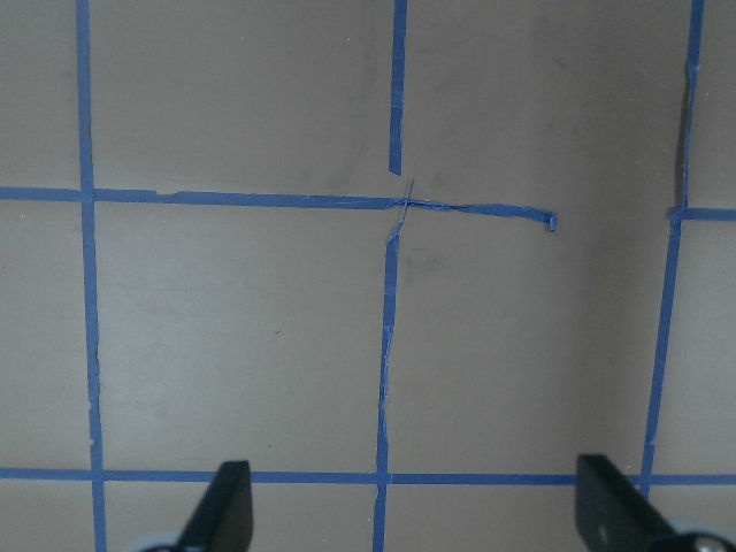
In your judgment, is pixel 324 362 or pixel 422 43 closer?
pixel 422 43

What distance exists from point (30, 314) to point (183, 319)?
0.407 ft

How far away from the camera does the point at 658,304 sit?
0.454 metres

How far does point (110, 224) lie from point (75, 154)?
60mm

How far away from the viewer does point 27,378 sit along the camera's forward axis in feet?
1.454

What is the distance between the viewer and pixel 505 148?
0.430m

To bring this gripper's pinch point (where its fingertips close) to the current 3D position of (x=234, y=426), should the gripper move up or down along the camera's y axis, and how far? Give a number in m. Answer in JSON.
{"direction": "down", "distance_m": 0.069}

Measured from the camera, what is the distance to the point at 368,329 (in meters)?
0.448

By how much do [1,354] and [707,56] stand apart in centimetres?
62.4

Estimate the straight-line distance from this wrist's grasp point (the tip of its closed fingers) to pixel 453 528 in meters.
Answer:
0.363

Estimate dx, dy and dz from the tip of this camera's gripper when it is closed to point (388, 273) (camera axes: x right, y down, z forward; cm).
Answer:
(0.3, -6.2, 28.1)

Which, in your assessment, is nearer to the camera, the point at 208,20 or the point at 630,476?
the point at 208,20

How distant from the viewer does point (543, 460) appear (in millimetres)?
471

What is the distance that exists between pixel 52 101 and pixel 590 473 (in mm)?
450

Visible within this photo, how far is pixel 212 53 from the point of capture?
0.411 m

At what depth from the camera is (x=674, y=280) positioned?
45.1cm

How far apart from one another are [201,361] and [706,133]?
1.497 feet

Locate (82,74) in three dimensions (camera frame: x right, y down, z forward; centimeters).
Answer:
(-22.1, -15.7, 41.0)

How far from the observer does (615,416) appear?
46.8 cm

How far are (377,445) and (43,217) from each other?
33.2 cm

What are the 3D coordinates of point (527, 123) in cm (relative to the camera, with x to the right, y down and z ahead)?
(12.6, -12.4, 42.8)

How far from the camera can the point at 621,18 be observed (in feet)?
1.373

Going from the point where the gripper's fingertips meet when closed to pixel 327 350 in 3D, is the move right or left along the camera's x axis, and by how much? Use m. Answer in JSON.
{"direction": "left", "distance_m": 0.048}

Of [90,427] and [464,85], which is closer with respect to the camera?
[464,85]

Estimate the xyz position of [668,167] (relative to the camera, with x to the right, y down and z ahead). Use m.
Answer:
(0.245, -0.091, 0.437)
